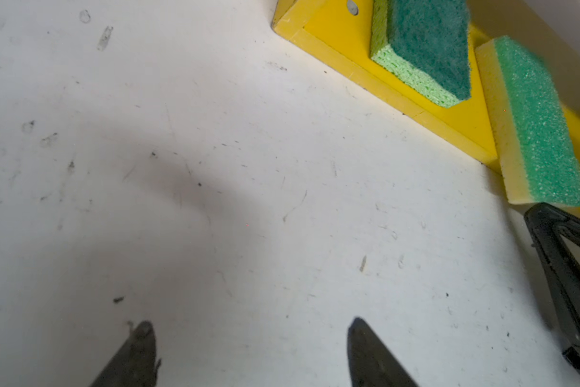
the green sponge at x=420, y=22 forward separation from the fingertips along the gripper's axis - 14.1 centimetres
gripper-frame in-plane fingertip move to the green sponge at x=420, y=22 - 10.1 centimetres right, then 6.4 centimetres up
